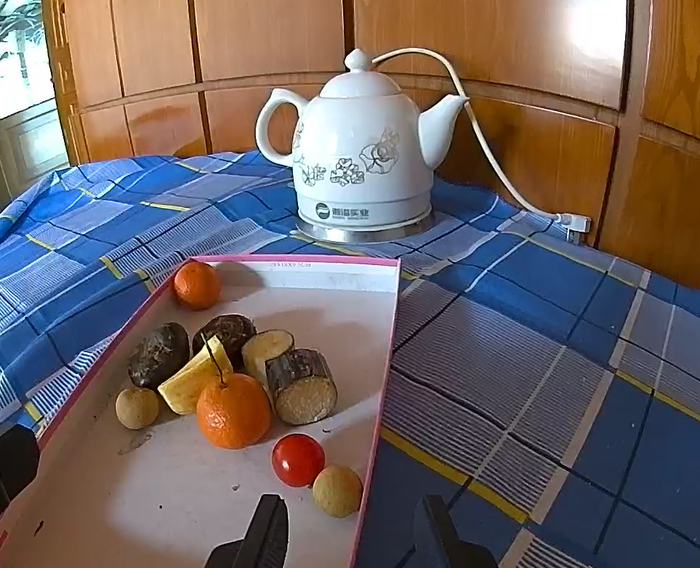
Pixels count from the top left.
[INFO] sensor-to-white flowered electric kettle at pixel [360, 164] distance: 41.8 cm
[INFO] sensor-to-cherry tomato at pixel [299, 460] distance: 20.0 cm
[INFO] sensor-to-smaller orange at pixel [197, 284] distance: 34.3 cm
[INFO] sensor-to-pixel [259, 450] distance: 22.6 cm
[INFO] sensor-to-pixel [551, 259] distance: 42.5 cm
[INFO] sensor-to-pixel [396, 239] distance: 46.2 cm
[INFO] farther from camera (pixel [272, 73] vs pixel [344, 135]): Pixel [272, 73]
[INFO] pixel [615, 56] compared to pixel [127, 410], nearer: Pixel [127, 410]
